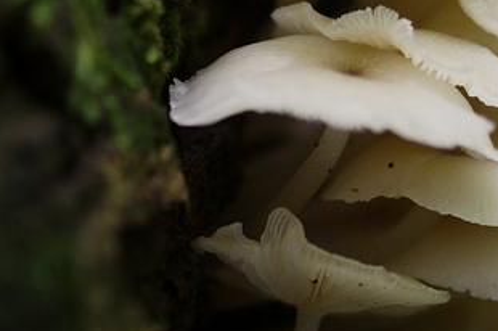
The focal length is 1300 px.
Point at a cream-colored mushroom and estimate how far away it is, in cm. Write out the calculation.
Position in the image: (331, 100)
Edge pixels: (177, 84), (492, 126)
Apparent size = sqrt((492 - 177)^2 + (126 - 84)^2) = 318 px
True size: about 3.4 cm
Distance = focal length * true size / apparent size = 1300 * 3.4 / 318 = 13.9 cm
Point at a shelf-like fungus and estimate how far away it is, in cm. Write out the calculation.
Position in the image: (310, 283)
Edge pixels: (195, 245), (442, 302)
Apparent size = sqrt((442 - 195)^2 + (302 - 245)^2) = 253 px
True size: about 2.9 cm
Distance = focal length * true size / apparent size = 1300 * 2.9 / 253 = 14.9 cm
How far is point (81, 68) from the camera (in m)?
0.127
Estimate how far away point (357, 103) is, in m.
0.135
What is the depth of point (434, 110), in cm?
13.8
